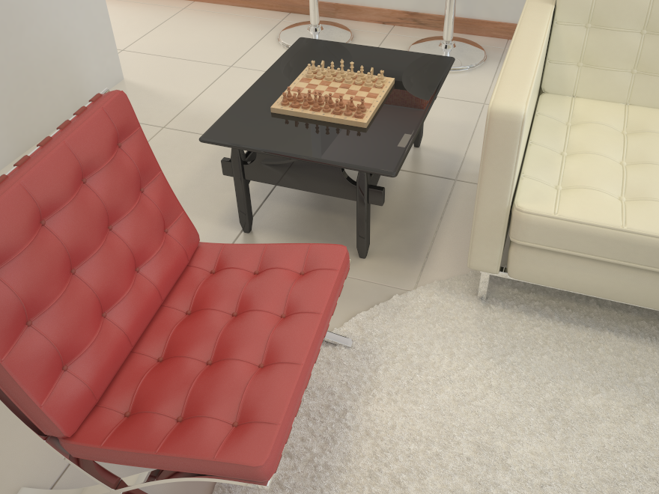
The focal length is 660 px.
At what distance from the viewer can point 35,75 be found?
2946mm

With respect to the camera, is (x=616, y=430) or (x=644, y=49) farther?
(x=644, y=49)

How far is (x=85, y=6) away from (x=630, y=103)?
2.47m

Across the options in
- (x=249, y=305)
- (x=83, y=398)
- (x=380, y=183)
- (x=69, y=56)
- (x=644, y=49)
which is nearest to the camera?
(x=83, y=398)

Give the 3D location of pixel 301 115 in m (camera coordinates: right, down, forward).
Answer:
(-0.10, -0.47, 2.33)

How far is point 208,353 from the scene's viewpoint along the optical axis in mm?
1624

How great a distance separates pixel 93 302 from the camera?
5.07ft

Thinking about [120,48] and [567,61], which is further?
[120,48]

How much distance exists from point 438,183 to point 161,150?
48.9 inches

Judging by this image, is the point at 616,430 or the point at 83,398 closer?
the point at 83,398

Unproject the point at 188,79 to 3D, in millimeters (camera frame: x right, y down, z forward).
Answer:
(-752, -893, 3514)

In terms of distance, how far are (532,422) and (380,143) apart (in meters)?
0.98

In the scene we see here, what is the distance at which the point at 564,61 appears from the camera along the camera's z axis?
7.58 feet

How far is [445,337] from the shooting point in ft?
6.83

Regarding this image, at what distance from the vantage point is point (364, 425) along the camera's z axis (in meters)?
1.85

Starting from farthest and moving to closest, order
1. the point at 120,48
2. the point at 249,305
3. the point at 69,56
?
the point at 120,48
the point at 69,56
the point at 249,305

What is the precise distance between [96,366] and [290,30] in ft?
9.34

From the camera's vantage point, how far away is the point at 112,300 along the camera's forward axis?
5.28 ft

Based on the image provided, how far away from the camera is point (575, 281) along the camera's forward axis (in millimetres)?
1961

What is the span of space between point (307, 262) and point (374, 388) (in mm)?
436

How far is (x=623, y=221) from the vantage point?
5.94 feet

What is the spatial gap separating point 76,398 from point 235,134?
1.08 m

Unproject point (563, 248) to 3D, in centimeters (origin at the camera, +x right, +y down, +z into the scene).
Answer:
(67, 1, 189)
